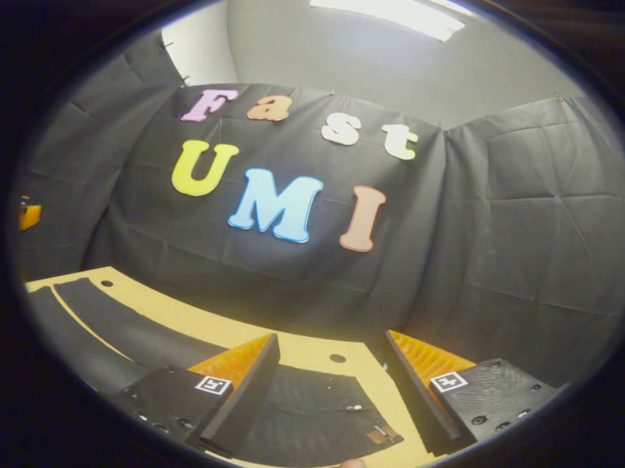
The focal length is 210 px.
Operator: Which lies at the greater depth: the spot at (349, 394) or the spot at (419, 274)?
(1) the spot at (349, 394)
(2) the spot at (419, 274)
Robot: (2)
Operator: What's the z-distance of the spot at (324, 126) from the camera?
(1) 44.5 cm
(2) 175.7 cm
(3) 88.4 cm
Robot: (3)
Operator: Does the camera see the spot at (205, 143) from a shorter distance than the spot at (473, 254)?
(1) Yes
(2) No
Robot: (2)
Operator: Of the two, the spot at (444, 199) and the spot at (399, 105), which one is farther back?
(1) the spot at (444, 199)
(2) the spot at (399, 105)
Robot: (2)
